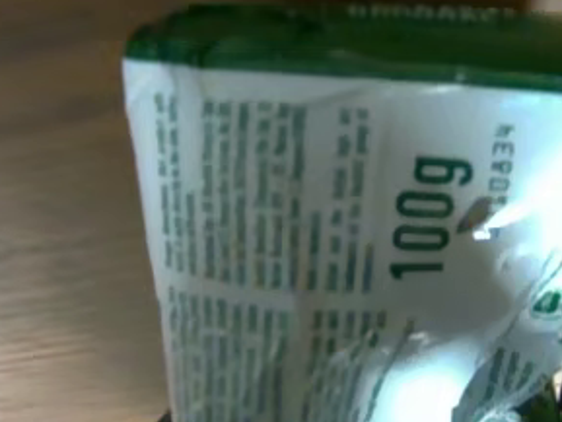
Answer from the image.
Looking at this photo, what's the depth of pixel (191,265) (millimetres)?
About 58 mm.
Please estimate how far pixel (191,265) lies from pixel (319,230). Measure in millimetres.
About 12 mm.
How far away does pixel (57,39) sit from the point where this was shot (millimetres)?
About 88 mm.
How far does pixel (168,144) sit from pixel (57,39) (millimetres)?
About 44 mm.
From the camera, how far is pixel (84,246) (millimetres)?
About 104 mm.
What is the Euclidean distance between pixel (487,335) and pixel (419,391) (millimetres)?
About 9 mm.
